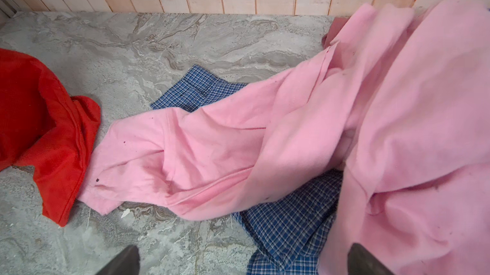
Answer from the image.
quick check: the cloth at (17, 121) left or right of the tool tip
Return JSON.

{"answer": "left"}

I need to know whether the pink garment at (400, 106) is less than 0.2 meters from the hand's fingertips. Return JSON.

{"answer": true}

